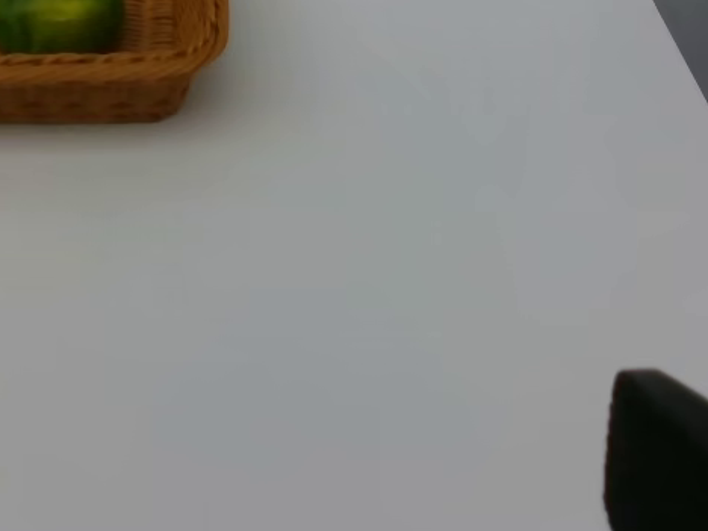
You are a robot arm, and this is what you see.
Only counting the approach direction, the green fruit at (46, 5) is forward of the fingertip plane by 16.7 inches.
Measured sideways from the fingers, the position of the green fruit at (46, 5) is 4.6 inches to the left.
